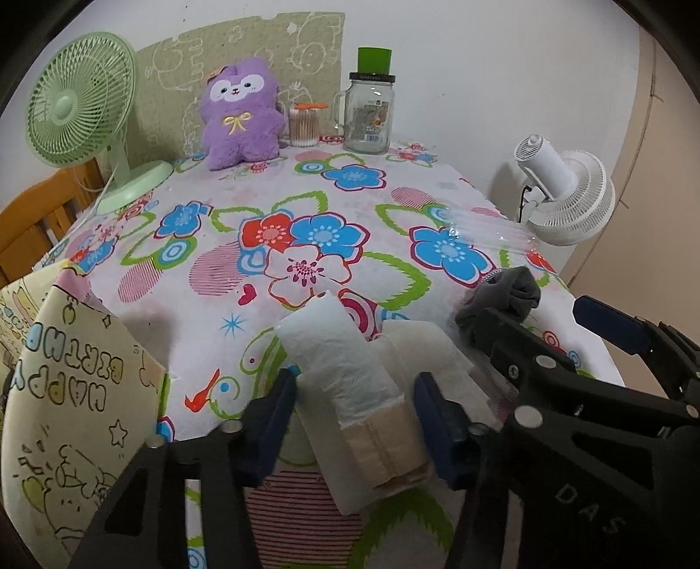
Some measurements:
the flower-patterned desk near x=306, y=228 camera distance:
23.7cm.
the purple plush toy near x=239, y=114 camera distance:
30.2cm.
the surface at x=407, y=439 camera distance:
8.8cm.
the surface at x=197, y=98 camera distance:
33.3cm.
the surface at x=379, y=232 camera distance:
23.8cm.
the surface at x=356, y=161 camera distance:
35.8cm.
